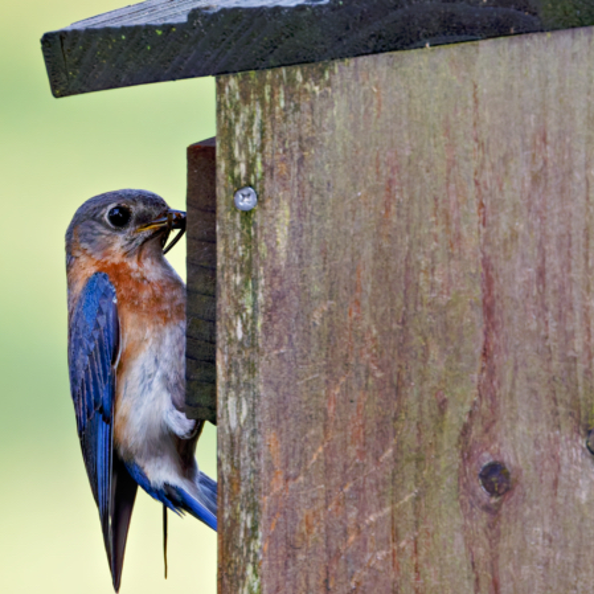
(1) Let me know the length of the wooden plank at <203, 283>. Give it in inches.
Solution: Roughly 3.1 in.
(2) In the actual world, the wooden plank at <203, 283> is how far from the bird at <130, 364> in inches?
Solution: Roughly 4.3 in.
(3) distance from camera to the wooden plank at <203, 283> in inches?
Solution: Roughly 18.2 in.
